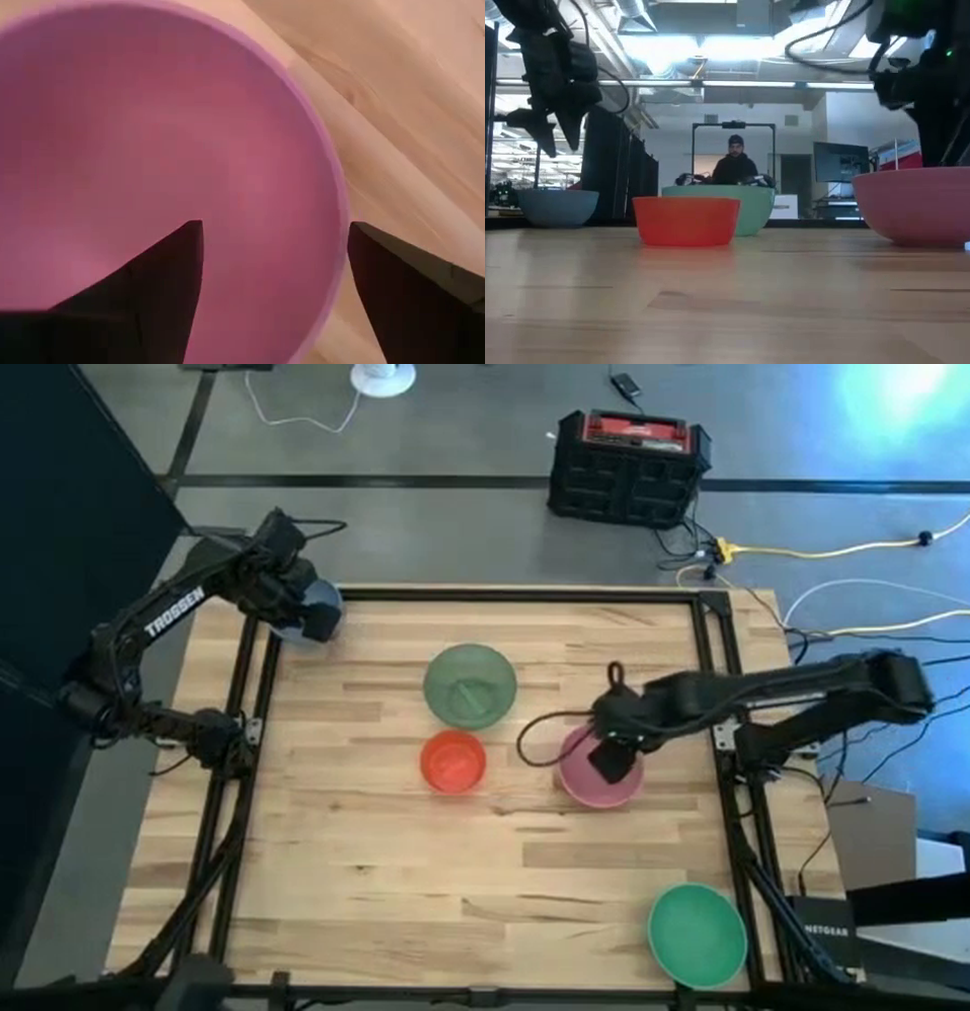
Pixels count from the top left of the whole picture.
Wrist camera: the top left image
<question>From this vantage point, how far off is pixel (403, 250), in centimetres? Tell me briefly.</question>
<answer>The z-distance from the camera to pixel (403, 250) is 8.3 centimetres.</answer>
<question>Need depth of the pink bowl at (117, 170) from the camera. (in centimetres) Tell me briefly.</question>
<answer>The pink bowl at (117, 170) sits 18.3 centimetres from the camera.</answer>
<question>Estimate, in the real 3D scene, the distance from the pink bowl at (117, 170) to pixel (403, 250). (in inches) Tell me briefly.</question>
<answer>The distance separating the pink bowl at (117, 170) and pixel (403, 250) is roughly 5.7 inches.</answer>
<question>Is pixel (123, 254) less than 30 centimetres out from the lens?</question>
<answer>Yes.</answer>
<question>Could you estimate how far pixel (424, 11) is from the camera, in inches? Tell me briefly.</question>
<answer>From the lens, pixel (424, 11) is about 7.1 inches away.</answer>
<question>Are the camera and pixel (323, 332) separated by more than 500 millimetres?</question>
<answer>No.</answer>
